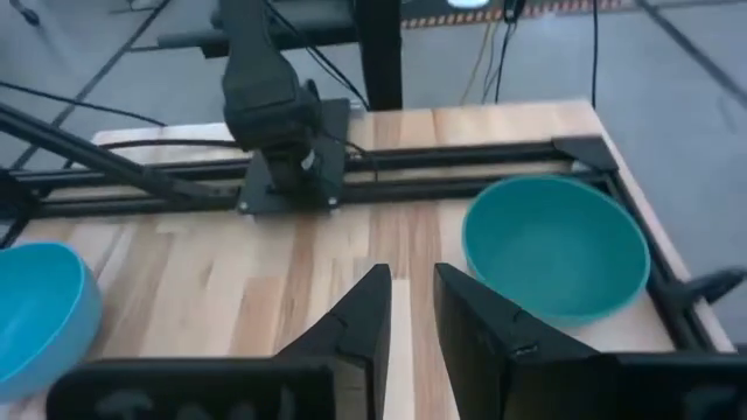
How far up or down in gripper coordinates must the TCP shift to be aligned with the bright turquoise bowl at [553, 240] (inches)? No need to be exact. down 4 inches
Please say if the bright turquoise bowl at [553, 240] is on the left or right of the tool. right
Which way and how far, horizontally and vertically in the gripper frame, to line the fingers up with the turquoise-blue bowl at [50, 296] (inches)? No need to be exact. left 13 inches; down 6 inches
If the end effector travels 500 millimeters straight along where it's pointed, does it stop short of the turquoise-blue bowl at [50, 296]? nope
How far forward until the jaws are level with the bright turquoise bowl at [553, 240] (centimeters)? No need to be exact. approximately 25 centimeters
